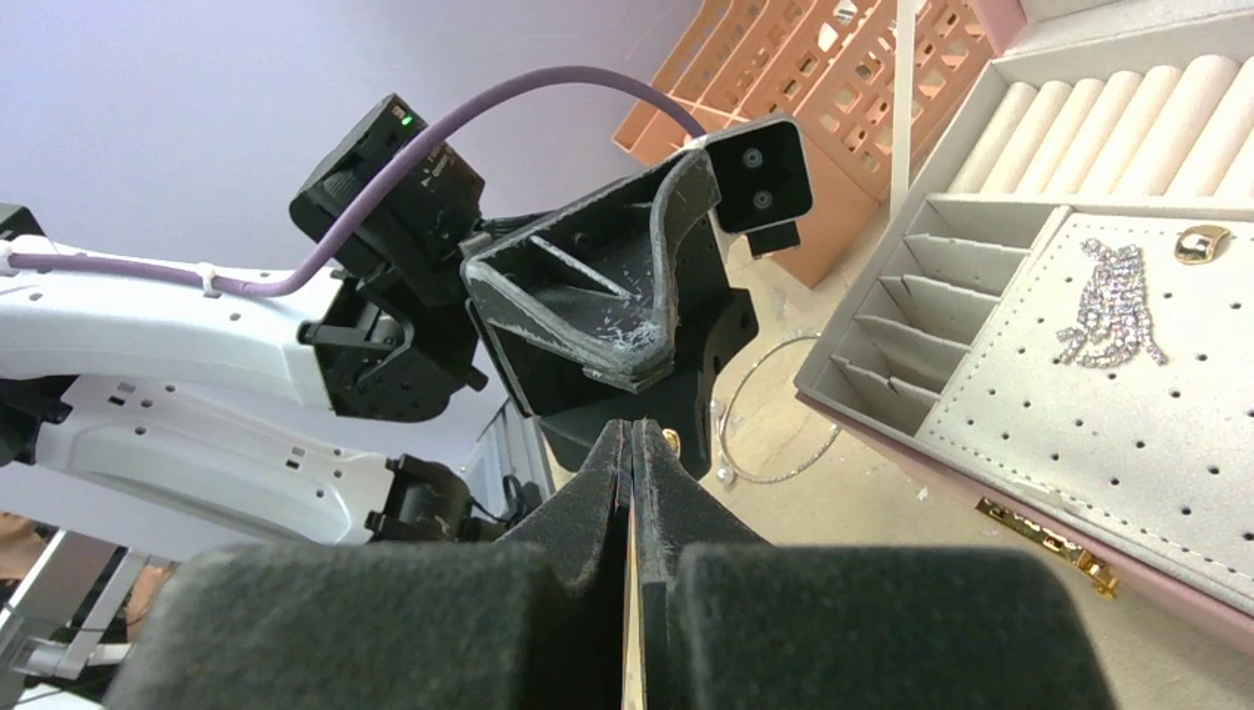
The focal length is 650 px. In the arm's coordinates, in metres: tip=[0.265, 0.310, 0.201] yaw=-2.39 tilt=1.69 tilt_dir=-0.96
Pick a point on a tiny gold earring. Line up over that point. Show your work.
Tiny gold earring: pixel (1200, 240)
Going straight down, the gripper lands at: (901, 584)
Offset right in the image: about 0.117 m
Offset up in the image: about 0.056 m
Image right, in the arm's axes = (cos(yaw), sin(yaw)) = (cos(-2.39), sin(-2.39)) = (-0.731, -0.683)
Image up, in the arm's axes = (-sin(yaw), cos(yaw)) = (0.683, -0.731)
Move = offset right * image right + offset up * image up = 0.117 * (-0.731, -0.683) + 0.056 * (0.683, -0.731) = (-0.047, -0.121) m
Goal = tip + move = (0.265, 0.310) + (-0.047, -0.121) = (0.218, 0.189) m
Distance to move = sqrt((-0.047)^2 + (-0.121)^2) = 0.130 m
Lined up already (within 0.02 m)? 0.130 >= 0.02, so no
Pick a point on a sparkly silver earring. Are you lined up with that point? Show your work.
Sparkly silver earring: pixel (1112, 317)
Going straight down, the gripper lands at: (901, 584)
Offset right in the image: about 0.089 m
Offset up in the image: about 0.050 m
Image right, in the arm's axes = (cos(yaw), sin(yaw)) = (cos(-2.39), sin(-2.39)) = (-0.731, -0.683)
Image up, in the arm's axes = (-sin(yaw), cos(yaw)) = (0.683, -0.731)
Move = offset right * image right + offset up * image up = 0.089 * (-0.731, -0.683) + 0.050 * (0.683, -0.731) = (-0.031, -0.097) m
Goal = tip + move = (0.265, 0.310) + (-0.031, -0.097) = (0.234, 0.213) m
Distance to move = sqrt((-0.031)^2 + (-0.097)^2) = 0.102 m
Lined up (within 0.02 m)? 0.102 >= 0.02, so no
